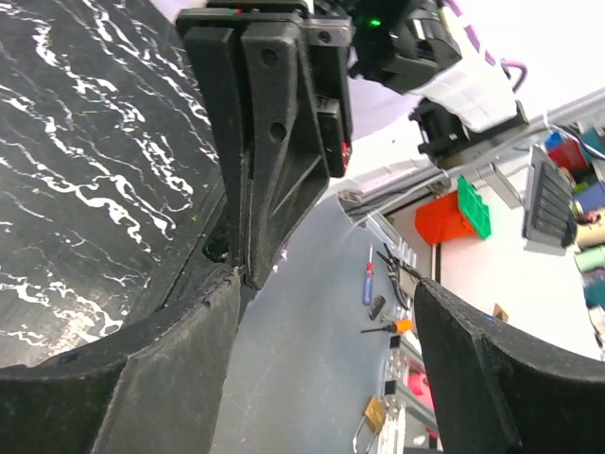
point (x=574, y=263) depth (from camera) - 238.5 cm.
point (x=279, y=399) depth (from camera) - 63.6 cm.
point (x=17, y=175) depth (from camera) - 47.7 cm.
